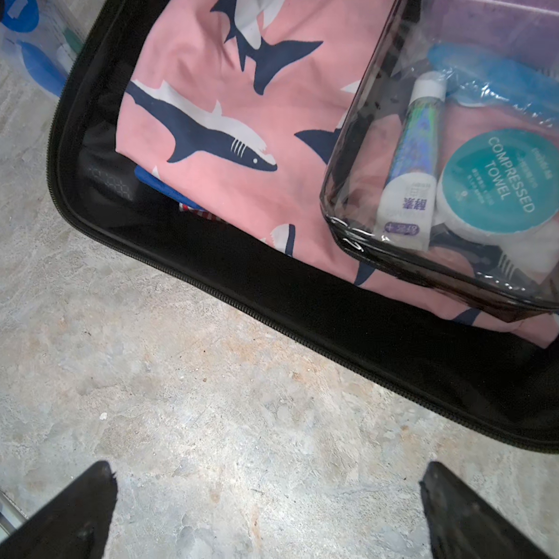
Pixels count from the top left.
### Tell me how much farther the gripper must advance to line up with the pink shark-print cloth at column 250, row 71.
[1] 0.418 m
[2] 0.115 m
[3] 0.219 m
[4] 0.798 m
[3]

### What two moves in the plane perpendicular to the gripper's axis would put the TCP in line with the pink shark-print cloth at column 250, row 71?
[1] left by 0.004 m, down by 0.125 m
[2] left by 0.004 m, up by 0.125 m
[2]

